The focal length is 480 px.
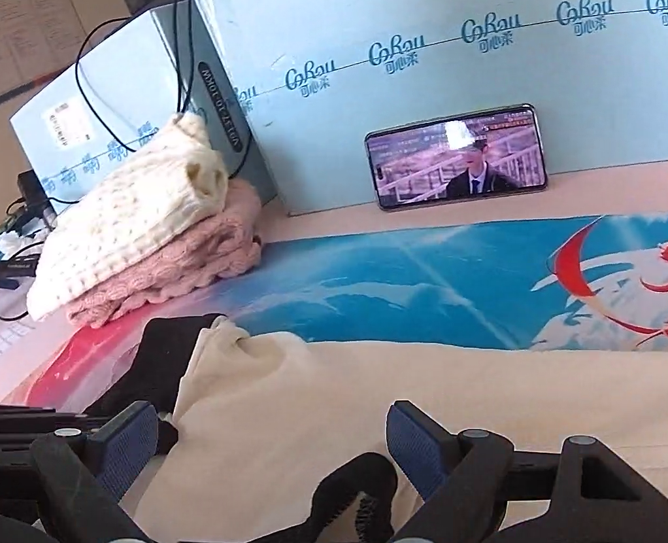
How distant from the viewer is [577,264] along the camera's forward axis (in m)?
0.295

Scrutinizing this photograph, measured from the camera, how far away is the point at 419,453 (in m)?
0.109

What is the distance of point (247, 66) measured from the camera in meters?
0.460

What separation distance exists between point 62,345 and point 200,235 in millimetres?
199

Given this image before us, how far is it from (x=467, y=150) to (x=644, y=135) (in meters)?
0.178

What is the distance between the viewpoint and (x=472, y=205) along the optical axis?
425 millimetres

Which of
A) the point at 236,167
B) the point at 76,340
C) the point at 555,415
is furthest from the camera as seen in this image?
the point at 236,167

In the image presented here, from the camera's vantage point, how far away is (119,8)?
7.414 ft

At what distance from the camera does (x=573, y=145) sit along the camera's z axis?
40.5cm

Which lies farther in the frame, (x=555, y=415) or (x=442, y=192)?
(x=442, y=192)

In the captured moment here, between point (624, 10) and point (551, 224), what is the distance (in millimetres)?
209

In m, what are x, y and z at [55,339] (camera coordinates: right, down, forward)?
(-0.310, 0.075, 0.477)

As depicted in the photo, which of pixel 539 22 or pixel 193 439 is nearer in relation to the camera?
pixel 193 439

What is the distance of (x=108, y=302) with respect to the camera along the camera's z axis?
43.6 centimetres

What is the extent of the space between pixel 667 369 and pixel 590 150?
27.7 cm

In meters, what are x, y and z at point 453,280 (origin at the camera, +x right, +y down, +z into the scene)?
(0.082, 0.006, 0.327)

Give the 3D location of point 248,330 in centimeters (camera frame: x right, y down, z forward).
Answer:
(-6.3, 4.4, 35.4)

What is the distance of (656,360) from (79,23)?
276.9 centimetres

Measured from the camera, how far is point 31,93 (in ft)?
6.299

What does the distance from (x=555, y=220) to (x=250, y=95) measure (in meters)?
0.319

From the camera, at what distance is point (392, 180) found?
459mm

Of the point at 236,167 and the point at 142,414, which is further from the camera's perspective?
the point at 236,167

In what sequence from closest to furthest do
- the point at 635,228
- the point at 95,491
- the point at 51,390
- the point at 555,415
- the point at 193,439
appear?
the point at 95,491, the point at 555,415, the point at 193,439, the point at 635,228, the point at 51,390
